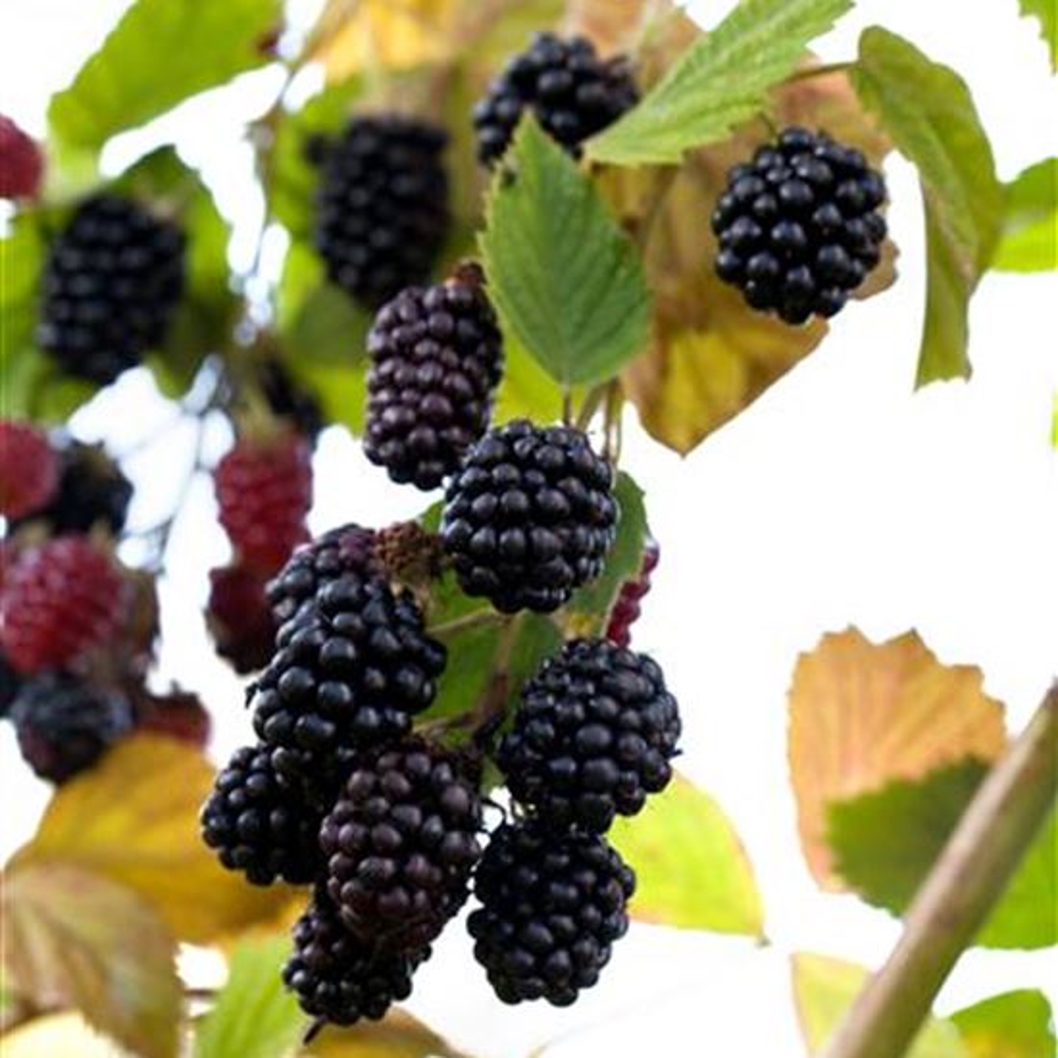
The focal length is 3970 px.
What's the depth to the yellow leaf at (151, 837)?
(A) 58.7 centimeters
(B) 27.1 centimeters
A
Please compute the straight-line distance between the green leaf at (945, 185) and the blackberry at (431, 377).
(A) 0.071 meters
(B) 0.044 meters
A
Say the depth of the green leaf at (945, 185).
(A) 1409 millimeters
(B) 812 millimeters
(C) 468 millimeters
C
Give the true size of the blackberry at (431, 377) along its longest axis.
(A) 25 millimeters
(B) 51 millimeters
A
